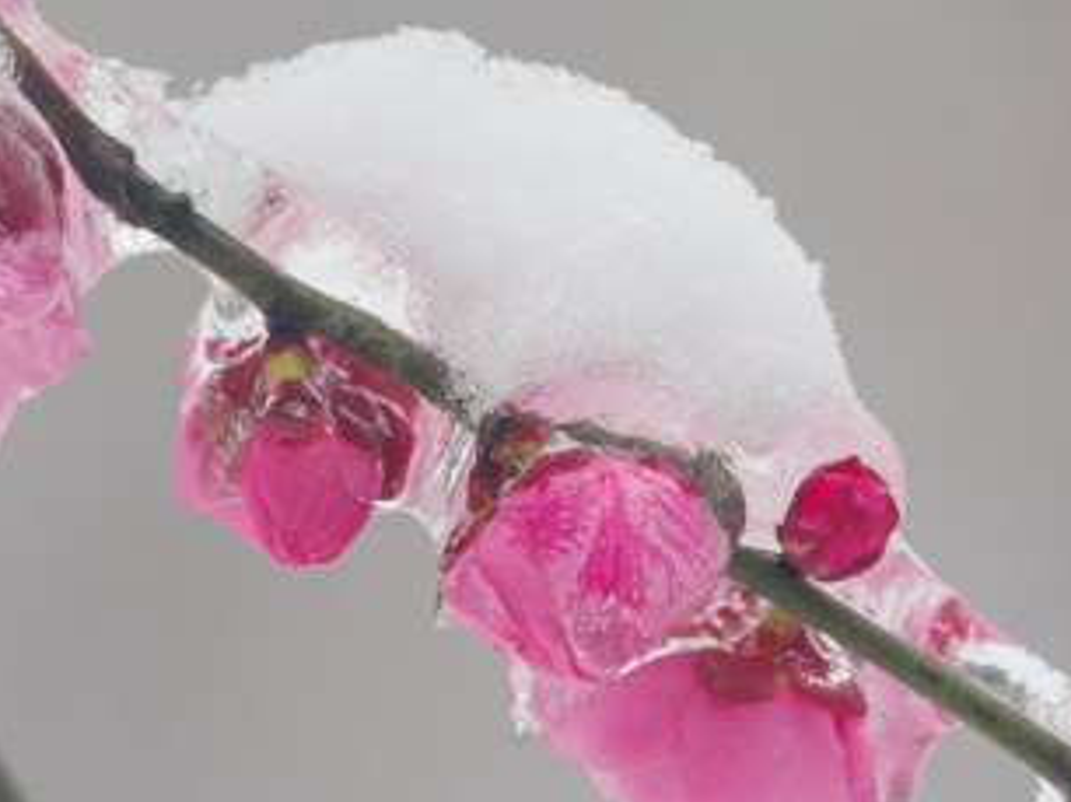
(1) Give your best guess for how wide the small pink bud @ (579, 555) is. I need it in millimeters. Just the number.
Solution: 12
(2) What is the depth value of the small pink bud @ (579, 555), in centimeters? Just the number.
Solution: 8.9
